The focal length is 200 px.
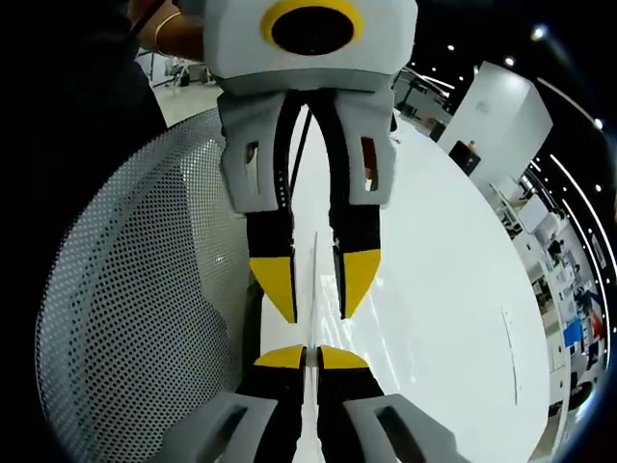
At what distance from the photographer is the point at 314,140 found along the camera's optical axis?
1.660 ft

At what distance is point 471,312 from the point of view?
0.303 m

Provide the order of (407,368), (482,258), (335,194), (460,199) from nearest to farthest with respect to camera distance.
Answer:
(335,194), (407,368), (482,258), (460,199)

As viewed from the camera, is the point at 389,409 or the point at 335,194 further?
the point at 335,194

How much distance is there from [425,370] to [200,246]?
0.327 meters

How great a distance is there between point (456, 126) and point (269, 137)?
10.346 feet

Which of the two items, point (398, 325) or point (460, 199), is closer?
point (398, 325)

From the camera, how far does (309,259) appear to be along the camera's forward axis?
0.883 ft

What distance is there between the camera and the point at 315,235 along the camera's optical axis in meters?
0.297

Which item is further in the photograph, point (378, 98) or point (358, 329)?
point (358, 329)

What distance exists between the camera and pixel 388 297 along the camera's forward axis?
0.883 ft

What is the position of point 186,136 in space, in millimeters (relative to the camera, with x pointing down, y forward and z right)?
(-110, 153, -122)

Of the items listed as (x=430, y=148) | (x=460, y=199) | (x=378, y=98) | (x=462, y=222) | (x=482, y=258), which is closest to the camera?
(x=378, y=98)

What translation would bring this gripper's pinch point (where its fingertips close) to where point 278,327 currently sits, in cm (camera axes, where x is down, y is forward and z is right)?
(3.1, 7.8, -4.5)

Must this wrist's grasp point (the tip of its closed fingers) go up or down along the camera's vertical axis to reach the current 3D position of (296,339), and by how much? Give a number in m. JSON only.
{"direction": "down", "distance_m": 0.043}

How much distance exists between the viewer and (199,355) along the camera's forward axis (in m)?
0.141

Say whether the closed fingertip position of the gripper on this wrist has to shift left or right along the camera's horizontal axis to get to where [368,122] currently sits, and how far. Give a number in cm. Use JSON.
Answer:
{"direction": "right", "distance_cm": 1.9}

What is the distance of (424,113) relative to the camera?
12.598 feet

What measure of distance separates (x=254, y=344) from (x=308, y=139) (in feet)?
1.642

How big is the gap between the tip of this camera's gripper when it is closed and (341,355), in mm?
28

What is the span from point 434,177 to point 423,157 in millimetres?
211

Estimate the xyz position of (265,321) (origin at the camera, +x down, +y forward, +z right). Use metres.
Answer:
(0.080, 0.205, -0.047)

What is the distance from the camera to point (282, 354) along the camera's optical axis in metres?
0.100

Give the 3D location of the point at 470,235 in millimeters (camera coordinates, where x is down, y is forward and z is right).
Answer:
(-36, 488, 506)

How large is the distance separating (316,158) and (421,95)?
580.0 cm

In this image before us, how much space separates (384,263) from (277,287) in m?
0.225

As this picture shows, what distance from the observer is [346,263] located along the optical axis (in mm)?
119
